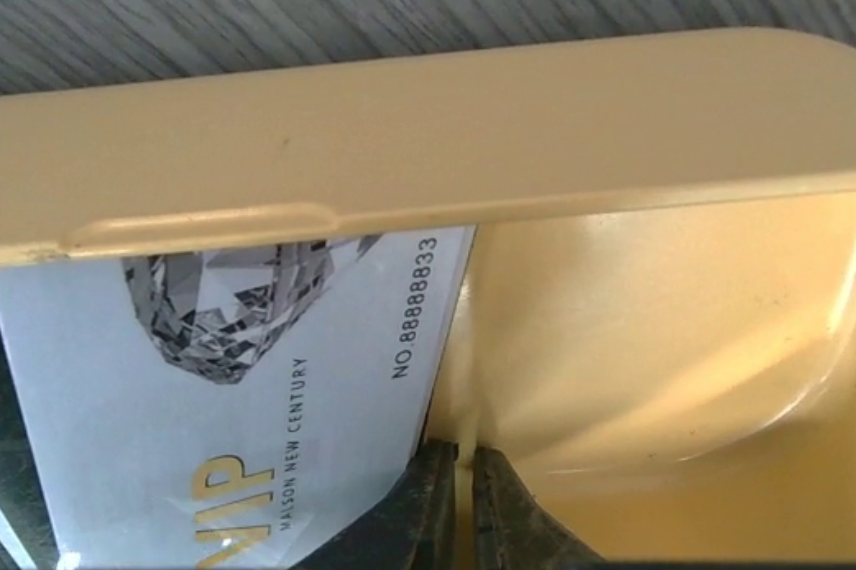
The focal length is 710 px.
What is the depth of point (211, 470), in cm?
11.4
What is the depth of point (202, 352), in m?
0.096
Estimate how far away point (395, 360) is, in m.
0.107
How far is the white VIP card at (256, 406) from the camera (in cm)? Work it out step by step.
Real size: about 5.9 cm
Opposite edges: (27, 426), (430, 391)
Size in the image = sqrt((430 - 27)^2 + (426 - 391)^2) = 405 px
Depth = focal length * real size / size in the image = 710 * 5.9 / 405 = 10.3 cm
